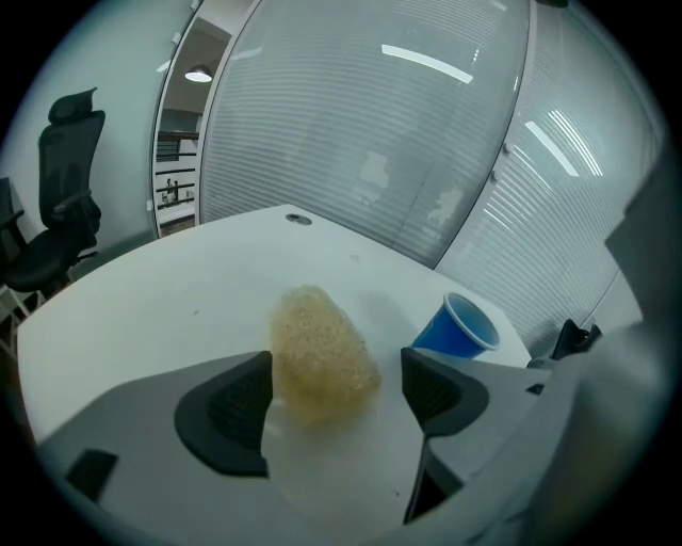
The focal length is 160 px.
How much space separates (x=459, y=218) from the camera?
1.266ft

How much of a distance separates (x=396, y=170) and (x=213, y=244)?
1.492ft

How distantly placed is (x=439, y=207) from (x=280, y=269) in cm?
44.3

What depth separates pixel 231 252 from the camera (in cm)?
20.0

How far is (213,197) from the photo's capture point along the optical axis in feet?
1.950

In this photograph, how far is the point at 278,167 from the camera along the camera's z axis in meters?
0.466

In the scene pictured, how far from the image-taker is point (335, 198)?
0.468m

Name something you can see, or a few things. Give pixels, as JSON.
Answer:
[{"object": "yellowish sponge", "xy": [320, 352]}]

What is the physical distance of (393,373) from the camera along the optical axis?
138 millimetres

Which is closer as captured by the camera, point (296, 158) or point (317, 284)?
point (317, 284)

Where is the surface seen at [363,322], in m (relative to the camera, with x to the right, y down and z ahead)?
(0.030, 0.062, 0.183)

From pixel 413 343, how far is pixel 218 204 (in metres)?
0.855

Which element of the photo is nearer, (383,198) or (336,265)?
(336,265)

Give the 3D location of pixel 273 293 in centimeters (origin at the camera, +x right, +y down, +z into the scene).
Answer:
(-7.3, 2.7, 17.2)

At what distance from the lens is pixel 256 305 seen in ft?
0.495

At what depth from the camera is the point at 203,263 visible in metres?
0.163

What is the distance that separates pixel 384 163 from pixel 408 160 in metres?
0.067

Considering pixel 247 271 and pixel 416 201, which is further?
pixel 416 201
